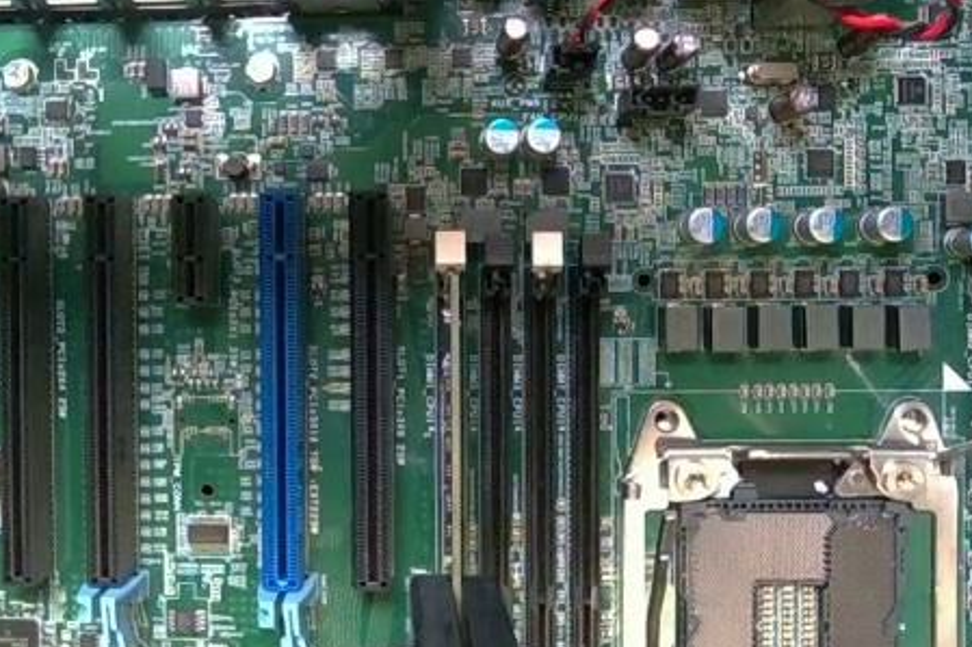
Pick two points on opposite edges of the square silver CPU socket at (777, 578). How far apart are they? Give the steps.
True size ≈ 7.6 cm
Edges: (622, 578), (955, 578)
Size in the image = 955 - 622 = 333 px
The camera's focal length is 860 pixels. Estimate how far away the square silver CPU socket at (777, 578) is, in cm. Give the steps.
Distance from the camera = focal length · true size / size in the image = 860 · 7.6 / 333 = 19.6 cm
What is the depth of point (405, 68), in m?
0.20
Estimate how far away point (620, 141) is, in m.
0.20
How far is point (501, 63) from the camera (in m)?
0.20
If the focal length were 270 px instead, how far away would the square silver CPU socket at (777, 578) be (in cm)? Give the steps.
Distance from the camera = focal length · true size / size in the image = 270 · 7.6 / 333 = 6.2 cm
